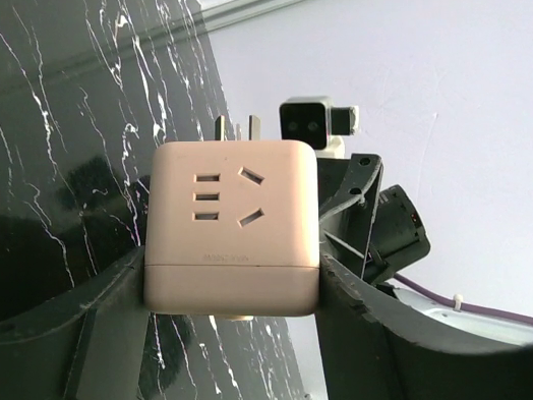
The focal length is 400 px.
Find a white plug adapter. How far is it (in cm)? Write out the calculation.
Position in the image: (233, 217)
Endpoints: (231, 141), (231, 313)
Apparent span = 313 - 141 = 172 px
Real span ~ 5.6 cm
Distance from the camera = focal length * real span / apparent span = 400 * 5.6 / 172 = 13.0 cm
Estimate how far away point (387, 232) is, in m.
0.350
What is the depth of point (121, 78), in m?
0.239
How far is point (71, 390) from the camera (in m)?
0.077
